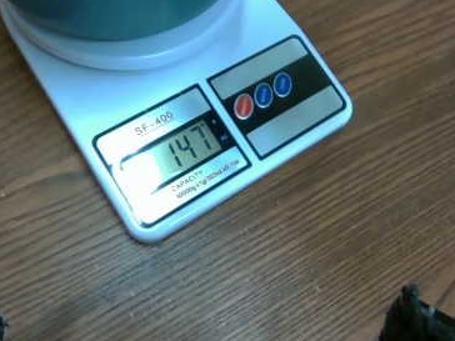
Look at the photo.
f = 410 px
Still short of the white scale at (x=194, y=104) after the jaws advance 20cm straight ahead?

no

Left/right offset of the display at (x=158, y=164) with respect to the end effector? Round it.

2cm to the left

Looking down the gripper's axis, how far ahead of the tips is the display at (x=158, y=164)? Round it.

approximately 12cm

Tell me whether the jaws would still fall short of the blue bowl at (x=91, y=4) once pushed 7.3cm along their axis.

yes

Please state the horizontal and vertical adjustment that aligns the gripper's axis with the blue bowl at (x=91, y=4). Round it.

4cm to the left, 6cm up

